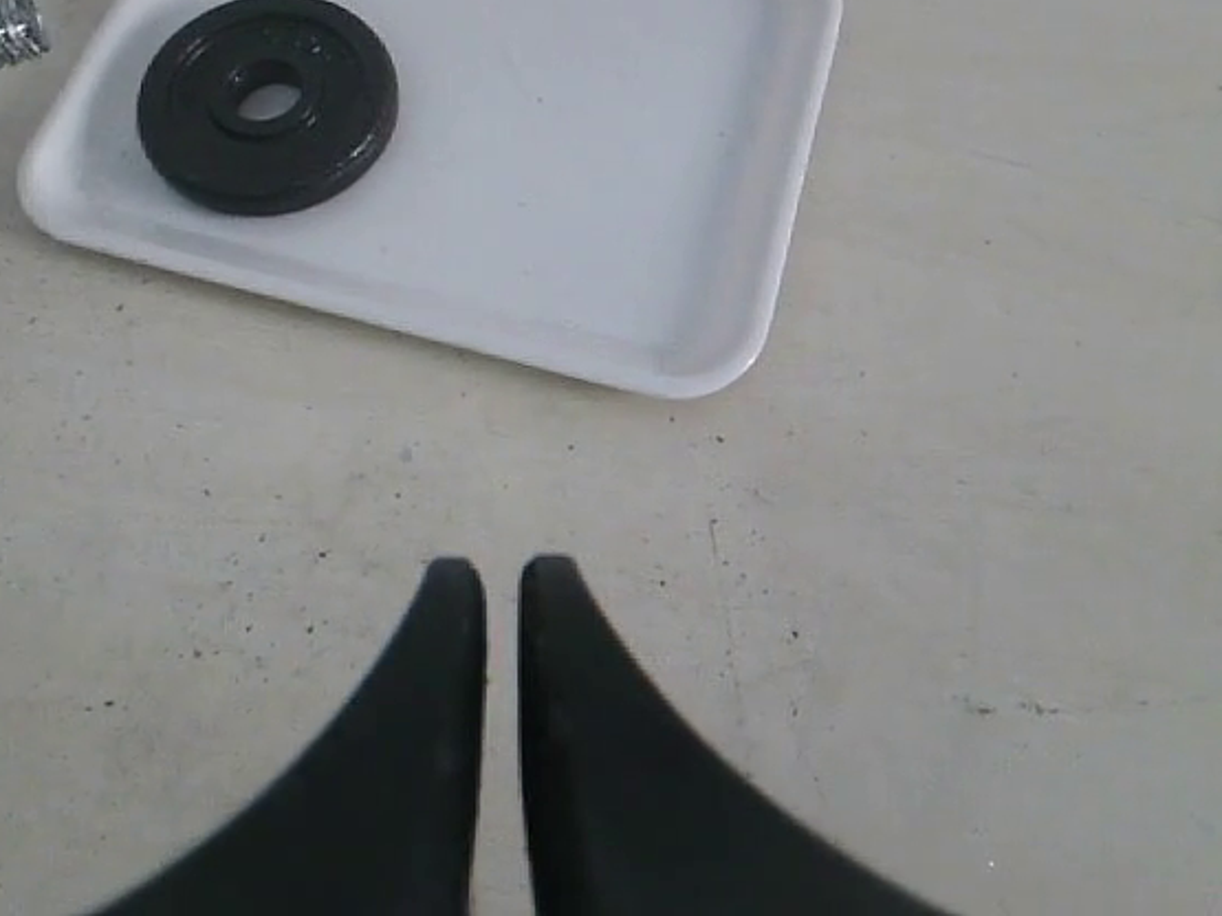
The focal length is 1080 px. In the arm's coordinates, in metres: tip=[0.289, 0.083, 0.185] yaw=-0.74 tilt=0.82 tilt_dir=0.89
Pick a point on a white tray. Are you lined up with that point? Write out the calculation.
White tray: pixel (573, 210)
Going straight down, the gripper lands at: (539, 779)
Gap right in the image ≈ 0.012 m
Gap up in the image ≈ 0.180 m
Image right, in the arm's axes = (cos(yaw), sin(yaw)) = (cos(-0.74), sin(-0.74)) = (0.738, -0.674)
Image up, in the arm's axes = (-sin(yaw), cos(yaw)) = (0.674, 0.738)
Move = gap right × image right + gap up × image up = 0.012 × (0.738, -0.674) + 0.180 × (0.674, 0.738) = (0.130, 0.125) m
Target = tip + move = (0.289, 0.083) + (0.130, 0.125) = (0.419, 0.208) m
Length of the move = √(0.130² + 0.125²) = 0.180 m
Lined up (within 0.02 m)? 0.180 ≥ 0.02, so no
